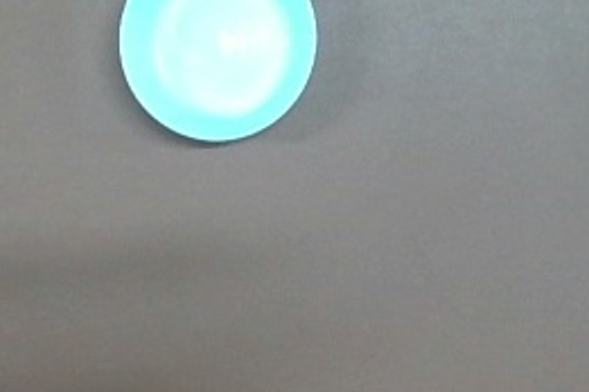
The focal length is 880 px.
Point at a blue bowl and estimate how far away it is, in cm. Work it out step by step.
Position in the image: (217, 21)
Endpoints: (120, 39), (314, 39)
Apparent span = 314 - 120 = 194 px
True span ≈ 12.3 cm
Depth = focal length · true span / apparent span = 880 · 12.3 / 194 = 55.8 cm
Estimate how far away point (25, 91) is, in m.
0.586
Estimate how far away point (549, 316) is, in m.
0.588
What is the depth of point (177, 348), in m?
0.616
